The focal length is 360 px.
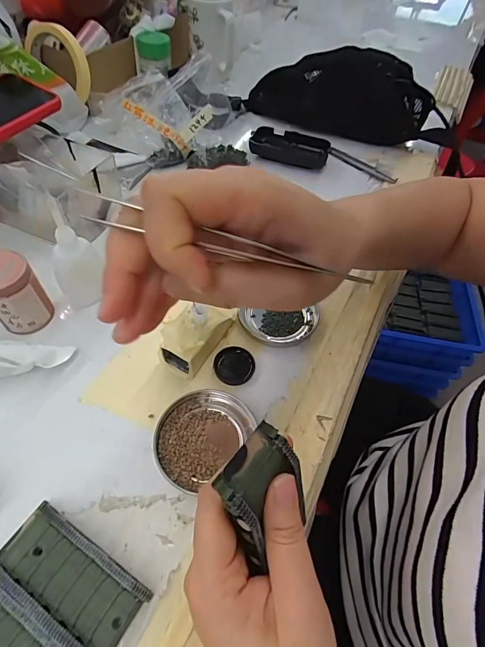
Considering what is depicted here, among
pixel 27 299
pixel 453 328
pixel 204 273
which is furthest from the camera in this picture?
pixel 453 328

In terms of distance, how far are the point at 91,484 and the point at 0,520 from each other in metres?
0.059

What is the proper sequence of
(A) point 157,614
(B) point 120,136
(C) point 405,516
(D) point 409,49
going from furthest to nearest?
(D) point 409,49, (B) point 120,136, (C) point 405,516, (A) point 157,614

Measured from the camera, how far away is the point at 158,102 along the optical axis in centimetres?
48.4

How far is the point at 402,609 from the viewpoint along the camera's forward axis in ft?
0.753

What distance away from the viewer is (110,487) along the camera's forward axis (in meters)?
0.267

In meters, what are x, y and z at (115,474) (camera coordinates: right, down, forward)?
(-0.094, 0.113, 0.272)

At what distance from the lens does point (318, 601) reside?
0.553 feet

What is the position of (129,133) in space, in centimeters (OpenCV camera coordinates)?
(-15.6, -26.3, 50.5)

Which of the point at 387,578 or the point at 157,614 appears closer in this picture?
the point at 157,614

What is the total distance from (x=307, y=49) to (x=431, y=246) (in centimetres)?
105.0

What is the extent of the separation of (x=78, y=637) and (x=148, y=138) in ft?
1.696

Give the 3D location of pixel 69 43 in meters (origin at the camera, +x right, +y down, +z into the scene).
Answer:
(-0.227, -0.367, 0.478)

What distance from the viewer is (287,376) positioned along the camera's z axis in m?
0.324

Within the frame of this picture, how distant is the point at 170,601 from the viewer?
8.97 inches

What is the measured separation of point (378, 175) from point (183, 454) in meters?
0.452

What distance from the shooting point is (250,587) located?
0.559 ft

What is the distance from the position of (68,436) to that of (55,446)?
0.034 feet

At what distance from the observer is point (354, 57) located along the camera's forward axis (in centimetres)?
53.0

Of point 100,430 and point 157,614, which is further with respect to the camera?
point 100,430

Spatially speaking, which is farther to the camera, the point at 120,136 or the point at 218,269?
the point at 120,136

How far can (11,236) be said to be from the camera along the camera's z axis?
1.346 feet

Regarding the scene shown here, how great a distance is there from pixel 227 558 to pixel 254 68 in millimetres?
948
